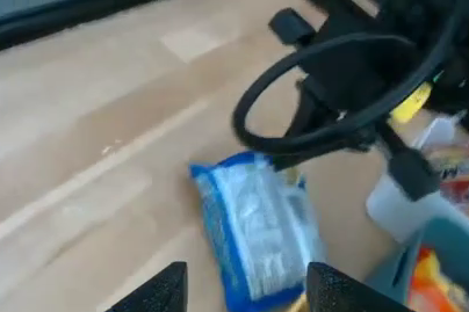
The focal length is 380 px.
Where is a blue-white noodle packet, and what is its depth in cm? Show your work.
Pixel: (258, 211)
Opposite edges: (211, 243), (314, 214)
Size in the image = √((314 − 211)² + (243 − 214)²) = 107 px
Physical size ≈ 9.7 cm
Depth = focal length × physical size ÷ size in the image = 380 × 9.7 ÷ 107 = 34.4 cm
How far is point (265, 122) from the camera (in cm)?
44.9
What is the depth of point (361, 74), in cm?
23.2
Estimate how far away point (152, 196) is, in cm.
33.9
